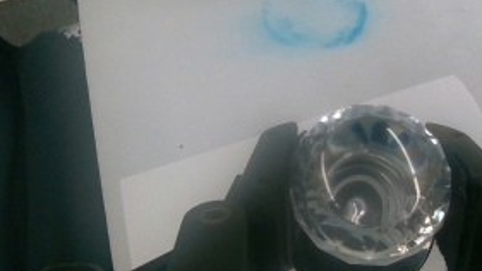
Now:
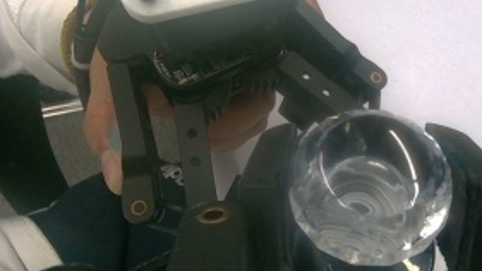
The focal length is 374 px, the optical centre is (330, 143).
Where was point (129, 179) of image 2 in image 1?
moved
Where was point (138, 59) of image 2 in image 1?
out of view
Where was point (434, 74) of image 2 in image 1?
out of view
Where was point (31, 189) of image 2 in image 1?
out of view
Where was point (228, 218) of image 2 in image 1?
on the gripper
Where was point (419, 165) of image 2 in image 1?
moved
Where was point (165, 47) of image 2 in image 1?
out of view
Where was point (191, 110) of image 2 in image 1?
out of view
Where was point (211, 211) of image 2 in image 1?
on the gripper
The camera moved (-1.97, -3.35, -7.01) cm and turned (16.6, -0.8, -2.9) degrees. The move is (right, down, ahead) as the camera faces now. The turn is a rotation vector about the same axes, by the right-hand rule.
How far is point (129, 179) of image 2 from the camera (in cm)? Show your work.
Match in image 1: it moved, so can't triangulate
Estimated depth ≈ 12.0 cm
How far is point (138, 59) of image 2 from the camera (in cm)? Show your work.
Match in image 1: out of view, so can't triangulate
Estimated depth ≈ 12.7 cm
